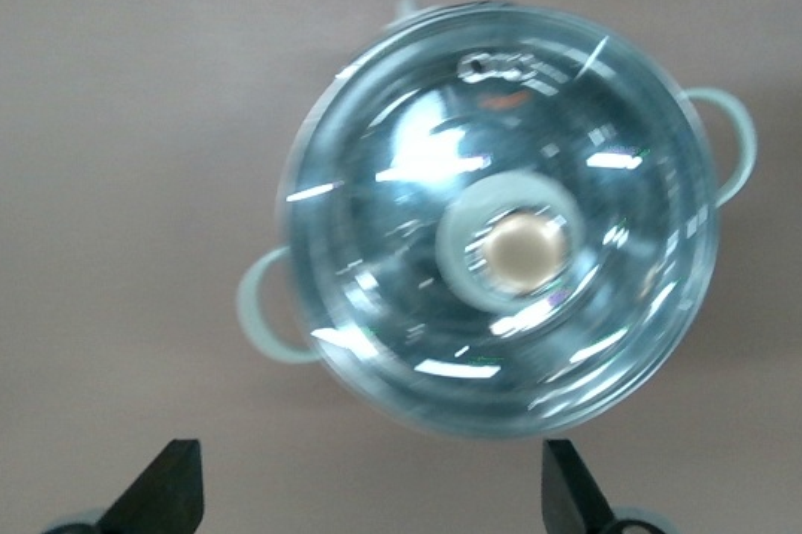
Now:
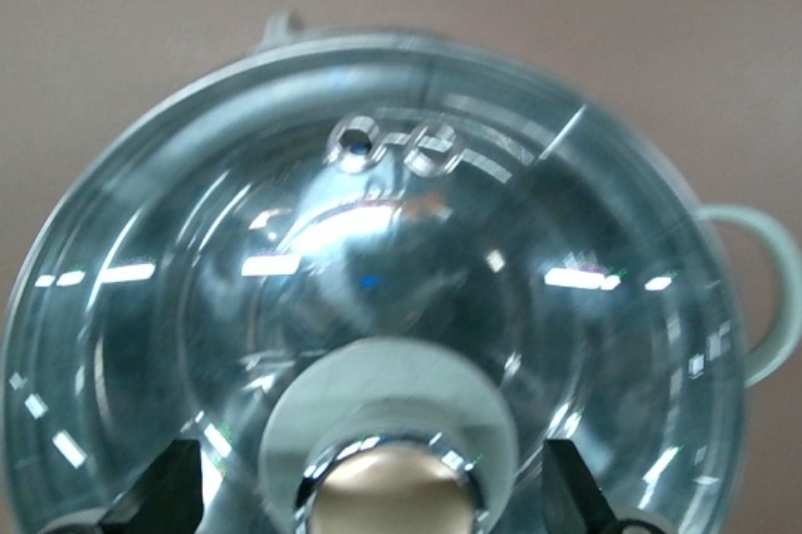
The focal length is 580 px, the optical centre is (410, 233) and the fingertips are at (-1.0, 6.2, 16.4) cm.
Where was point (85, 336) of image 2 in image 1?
[332, 193]
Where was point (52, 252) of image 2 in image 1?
[306, 153]
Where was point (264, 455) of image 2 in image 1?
[448, 237]
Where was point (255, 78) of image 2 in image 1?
[408, 37]
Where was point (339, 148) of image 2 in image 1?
[464, 70]
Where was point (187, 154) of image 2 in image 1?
[375, 84]
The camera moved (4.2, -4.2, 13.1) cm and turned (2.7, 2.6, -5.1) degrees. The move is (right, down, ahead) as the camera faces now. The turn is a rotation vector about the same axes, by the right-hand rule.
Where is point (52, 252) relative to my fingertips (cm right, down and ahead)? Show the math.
Match in image 1: (306, 153)
Lens distortion: small
Without the rotation = (306, 153) rotated by (-2.7, -2.6, 5.1) degrees = (286, 170)
Disparity in x = 286 - 52 = 234 px
Pixels from centre = 286 - 410 = -124 px
Depth = (focal length * move right - pixels from centre * move ahead) / disparity = (580 * 4.2 - (-124) * 13.1) / 234 = (2436 - (-1624.4)) / 234 = 4060.4 / 234 = 17.4 cm
Right of the camera = (x - centre x) * depth / focal length = (52 - 410) * 17.4 / 580 = -10.7 cm
Down from the camera = (y - centre y) * depth / focal length = (252 - 233) * 17.4 / 580 = 0.6 cm
From the fingertips = (right, down, depth) - fingertips = (-10.7, 0.6, 17.4) - (-1.0, 6.2, 16.4) = (-9.7, -5.6, 1.0) cm
Between the fingers? no
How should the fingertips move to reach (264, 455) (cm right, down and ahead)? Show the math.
Match in image 1: (448, 237)
Lens distortion: small
Without the rotation = (448, 237) rotated by (-2.7, -2.6, 5.1) degrees = (420, 266)
Disparity in y = 266 - 455 = -189 px
Pixels from centre = 266 - 233 = 33 px
Depth = (focal length * move down - pixels from centre * move ahead) / disparity = (580 * (-4.2) - 33 * 13.1) / (-189) = (-2436 - 432.3) / (-189) = -2868.3 / (-189) = 15.2 cm
Right of the camera = (x - centre x) * depth / focal length = (264 - 410) * 15.2 / 580 = -3.8 cm
Down from the camera = (y - centre y) * depth / focal length = (455 - 233) * 15.2 / 580 = 5.8 cm
From the fingertips = (right, down, depth) - fingertips = (-3.8, 5.8, 15.2) - (-1.0, 6.2, 16.4) = (-2.8, -0.4, -1.2) cm
Between the fingers? maybe
